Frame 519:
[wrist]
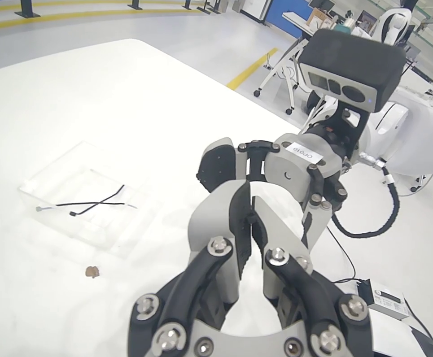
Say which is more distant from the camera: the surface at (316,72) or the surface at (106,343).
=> My answer is the surface at (106,343).
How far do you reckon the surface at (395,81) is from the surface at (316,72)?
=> I get 0.05 metres.
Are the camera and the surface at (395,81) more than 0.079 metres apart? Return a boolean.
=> true
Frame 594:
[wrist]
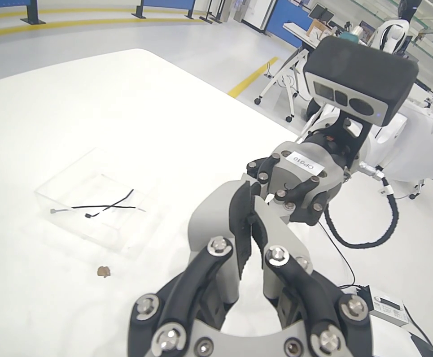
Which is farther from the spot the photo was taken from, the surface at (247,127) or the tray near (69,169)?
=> The surface at (247,127) lies farther out.
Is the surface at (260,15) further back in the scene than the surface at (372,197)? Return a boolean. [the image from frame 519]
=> true
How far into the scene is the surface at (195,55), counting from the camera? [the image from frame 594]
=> I'd say 2.95 metres.
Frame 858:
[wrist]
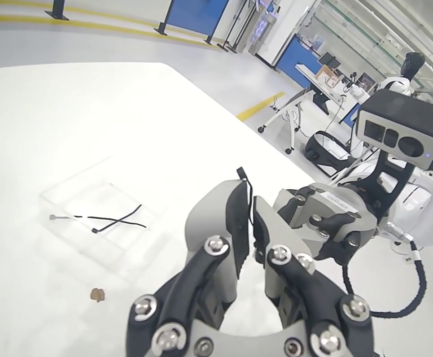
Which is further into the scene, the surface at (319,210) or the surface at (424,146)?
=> It's the surface at (319,210).
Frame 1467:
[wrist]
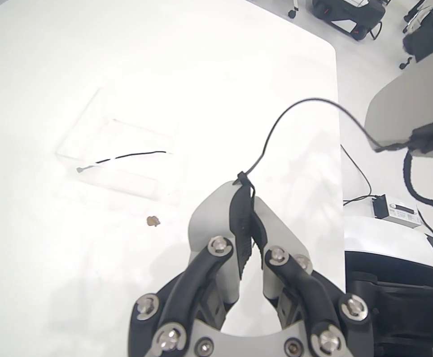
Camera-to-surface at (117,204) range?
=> I'd estimate 0.24 metres.
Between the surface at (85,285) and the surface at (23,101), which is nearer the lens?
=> The surface at (85,285) is closer to the camera.
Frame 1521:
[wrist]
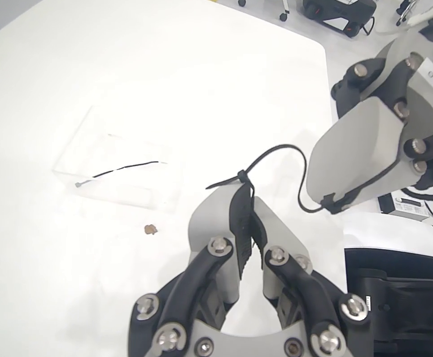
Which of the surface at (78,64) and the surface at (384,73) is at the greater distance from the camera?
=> The surface at (78,64) is further away.
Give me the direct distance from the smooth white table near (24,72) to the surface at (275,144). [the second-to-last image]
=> It comes to 0.34 metres.
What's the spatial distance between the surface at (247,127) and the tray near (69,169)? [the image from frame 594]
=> I get 0.39 metres.
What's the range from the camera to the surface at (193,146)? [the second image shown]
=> I'd say 0.44 metres.
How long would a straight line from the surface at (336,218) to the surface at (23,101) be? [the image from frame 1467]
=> ~0.42 metres
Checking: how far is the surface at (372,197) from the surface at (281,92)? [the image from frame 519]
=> Close to 1.76 metres.
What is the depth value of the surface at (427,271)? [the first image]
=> About 1.34 metres.
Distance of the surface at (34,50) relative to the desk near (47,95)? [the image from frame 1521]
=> ~0.10 metres
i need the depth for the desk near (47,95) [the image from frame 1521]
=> About 0.32 metres from the camera.
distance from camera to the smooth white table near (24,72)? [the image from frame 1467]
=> 0.30 metres or so.
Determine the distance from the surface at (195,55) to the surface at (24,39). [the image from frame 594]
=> Around 1.74 metres, point to point.
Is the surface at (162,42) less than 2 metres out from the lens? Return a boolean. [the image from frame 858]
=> false
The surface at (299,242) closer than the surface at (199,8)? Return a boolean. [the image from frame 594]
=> true
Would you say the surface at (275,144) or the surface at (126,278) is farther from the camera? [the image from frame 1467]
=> The surface at (275,144) is farther.
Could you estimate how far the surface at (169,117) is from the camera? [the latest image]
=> Roughly 0.33 metres.
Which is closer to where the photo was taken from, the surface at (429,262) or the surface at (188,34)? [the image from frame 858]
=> The surface at (429,262), I think.
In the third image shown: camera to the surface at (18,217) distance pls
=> The surface at (18,217) sits about 0.22 metres away.
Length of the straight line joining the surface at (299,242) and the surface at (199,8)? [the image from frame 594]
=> Just about 5.28 metres.
